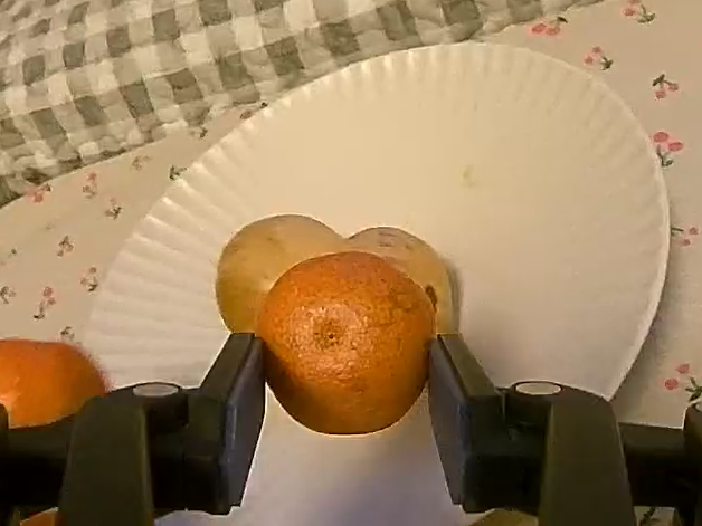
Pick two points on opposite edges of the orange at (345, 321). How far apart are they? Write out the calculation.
Actual size: about 3.3 cm
Opposite edges: (345, 251), (345, 433)
Size in the image = 433 - 251 = 182 px
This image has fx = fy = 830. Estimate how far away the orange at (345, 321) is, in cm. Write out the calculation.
Distance = focal length * actual size / size in the image = 830 * 3.3 / 182 = 15.0 cm
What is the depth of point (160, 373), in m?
0.286
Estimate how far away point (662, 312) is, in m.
0.253
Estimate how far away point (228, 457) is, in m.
0.100
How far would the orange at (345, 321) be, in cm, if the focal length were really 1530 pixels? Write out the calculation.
Distance = focal length * actual size / size in the image = 1530 * 3.3 / 182 = 27.7 cm
